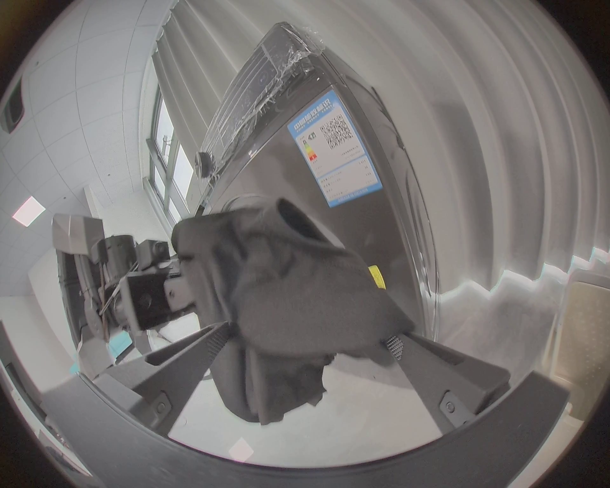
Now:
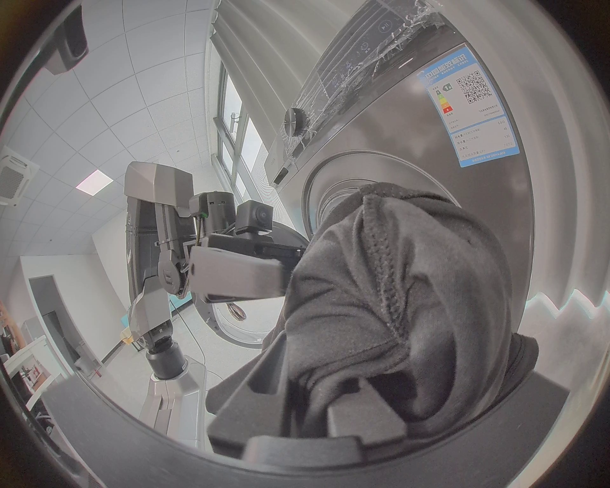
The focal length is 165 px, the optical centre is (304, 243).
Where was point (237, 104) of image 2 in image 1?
[169, 127]
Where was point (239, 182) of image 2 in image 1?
[172, 207]
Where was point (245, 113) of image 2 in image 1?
[176, 138]
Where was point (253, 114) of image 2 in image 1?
[183, 141]
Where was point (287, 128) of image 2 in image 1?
[197, 170]
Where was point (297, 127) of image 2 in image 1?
[204, 170]
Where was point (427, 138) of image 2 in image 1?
[300, 183]
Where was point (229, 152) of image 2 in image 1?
[161, 175]
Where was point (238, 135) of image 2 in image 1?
[170, 158]
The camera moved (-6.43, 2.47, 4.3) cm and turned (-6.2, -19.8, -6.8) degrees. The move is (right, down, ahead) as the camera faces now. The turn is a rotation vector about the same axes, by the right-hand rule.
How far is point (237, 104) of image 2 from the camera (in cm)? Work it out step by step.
In image 1: (169, 127)
Lens distortion: too large to triangulate
Depth by eye ≈ 160.3 cm
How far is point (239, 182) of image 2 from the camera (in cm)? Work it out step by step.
In image 1: (172, 207)
Lens distortion: too large to triangulate
Depth by eye ≈ 337.0 cm
